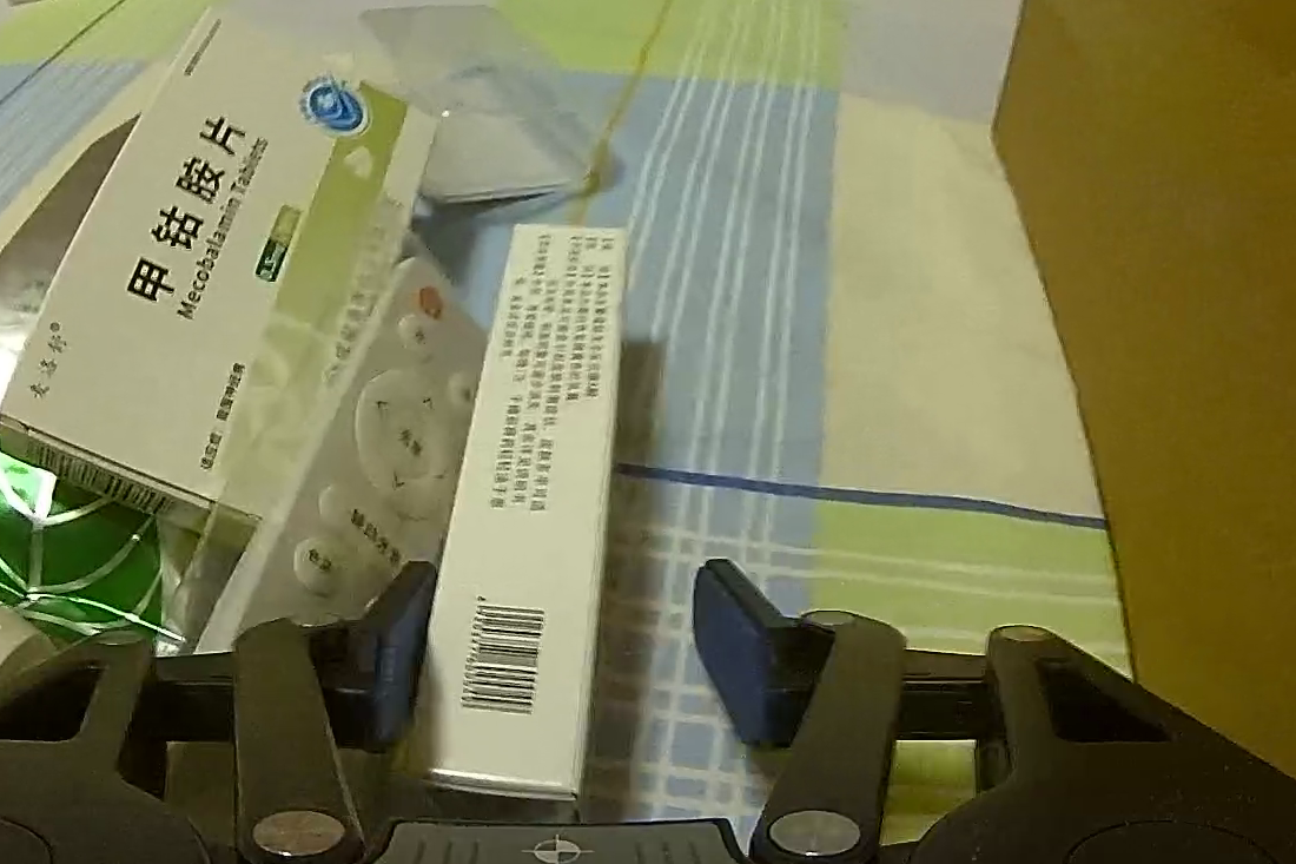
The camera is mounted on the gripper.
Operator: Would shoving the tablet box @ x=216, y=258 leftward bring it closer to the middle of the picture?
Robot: no
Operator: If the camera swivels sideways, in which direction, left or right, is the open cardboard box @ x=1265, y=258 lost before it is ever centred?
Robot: left
